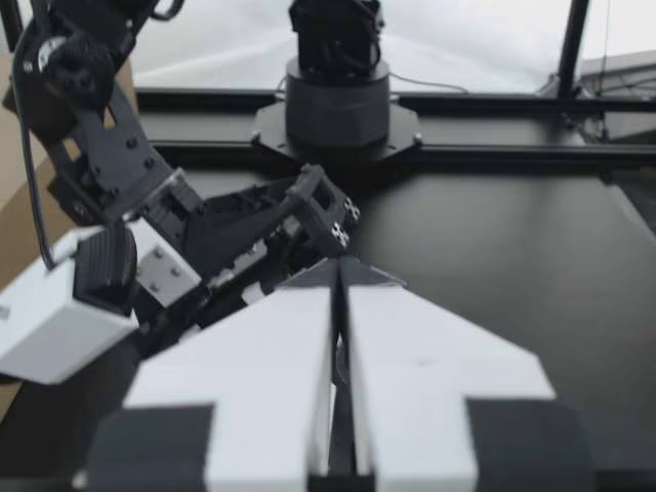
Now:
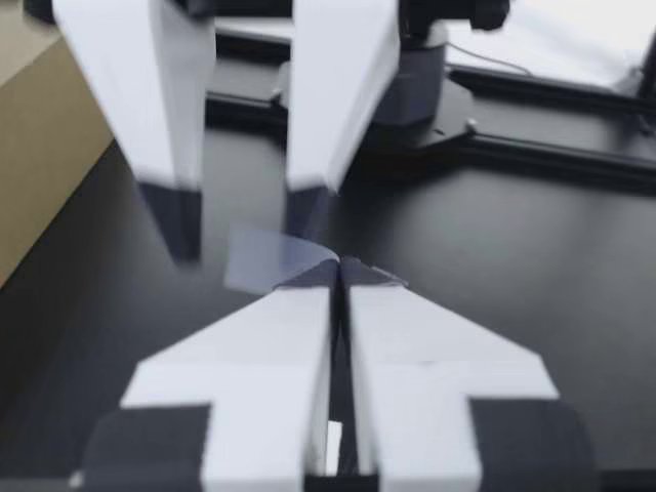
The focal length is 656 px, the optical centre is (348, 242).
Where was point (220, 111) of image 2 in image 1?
[205, 155]
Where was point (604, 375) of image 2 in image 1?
[543, 311]
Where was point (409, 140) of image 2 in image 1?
[369, 157]
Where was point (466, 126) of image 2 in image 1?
[414, 139]
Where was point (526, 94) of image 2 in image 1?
[464, 108]
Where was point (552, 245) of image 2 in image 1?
[496, 222]
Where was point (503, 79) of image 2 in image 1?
[443, 98]
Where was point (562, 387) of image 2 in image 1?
[510, 323]
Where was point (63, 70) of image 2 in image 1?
hidden
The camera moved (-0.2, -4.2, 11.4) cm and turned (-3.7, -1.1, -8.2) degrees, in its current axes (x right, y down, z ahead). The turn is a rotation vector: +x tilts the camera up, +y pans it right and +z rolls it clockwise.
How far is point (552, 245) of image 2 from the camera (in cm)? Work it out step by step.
Match in image 1: (496, 222)
Lens distortion: small
Corrected for the turn = (496, 222) rotated by (3.7, 1.1, 8.2) degrees = (514, 202)
Shift in y = 202 - 245 = -43 px
Pixels from centre = 202 - 242 = -40 px
Depth = (focal length * move down - pixels from centre * move ahead) / shift = (656 * (-4.2) - (-40) * 11.4) / (-43) = (-2755.2 - (-456)) / (-43) = -2299.2 / (-43) = 53.5 cm
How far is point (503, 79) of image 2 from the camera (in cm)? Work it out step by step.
Match in image 1: (443, 98)
Lens distortion: small
Corrected for the turn = (443, 98) rotated by (3.7, 1.1, 8.2) degrees = (481, 69)
Shift in x = 481 - 503 = -22 px
Pixels from centre = 481 - 348 = 133 px
Depth = (focal length * move right - pixels from centre * move ahead) / shift = (656 * (-0.2) - 133 * 11.4) / (-22) = (-131.2 - 1516.2) / (-22) = -1647.4 / (-22) = 74.9 cm
